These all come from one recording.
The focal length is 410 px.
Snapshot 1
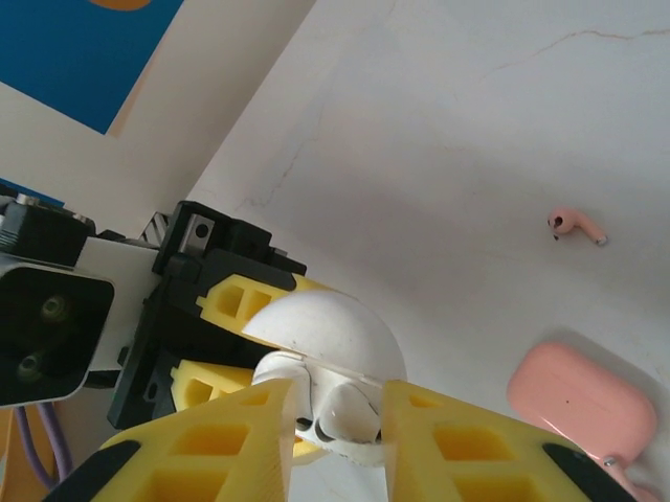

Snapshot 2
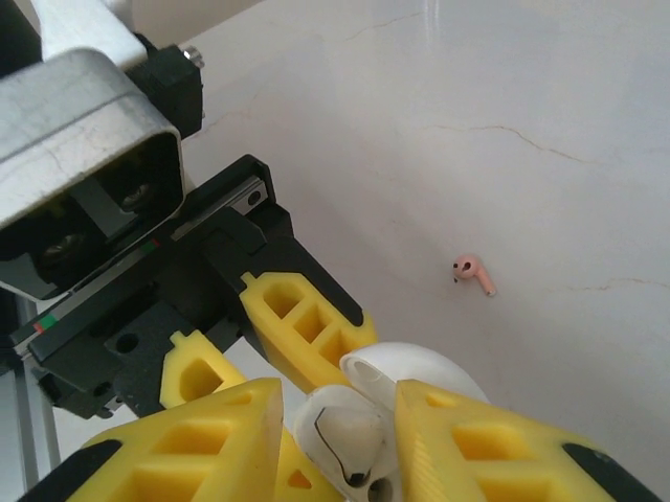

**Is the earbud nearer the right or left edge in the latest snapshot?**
right

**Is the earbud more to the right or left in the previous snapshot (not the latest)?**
right

